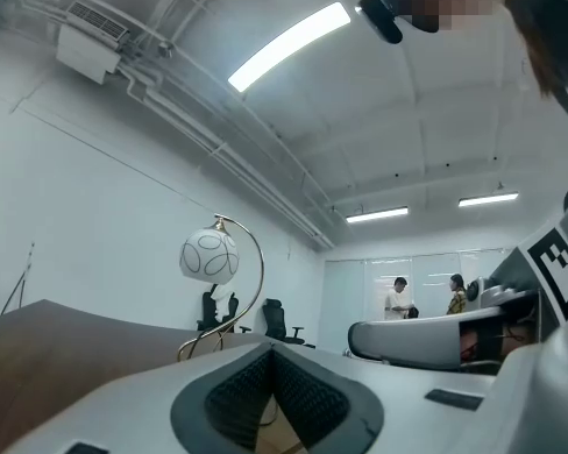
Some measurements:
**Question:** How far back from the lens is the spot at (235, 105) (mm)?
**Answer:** 2261 millimeters or so.

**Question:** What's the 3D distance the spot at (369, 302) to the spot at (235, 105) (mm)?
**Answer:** Around 4434 millimeters.

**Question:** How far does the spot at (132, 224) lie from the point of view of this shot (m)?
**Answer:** Close to 1.536 meters.

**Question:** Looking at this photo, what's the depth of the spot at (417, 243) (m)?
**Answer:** It's about 3.420 meters away.

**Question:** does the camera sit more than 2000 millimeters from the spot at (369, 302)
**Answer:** Yes

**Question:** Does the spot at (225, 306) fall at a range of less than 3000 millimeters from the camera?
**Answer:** Yes

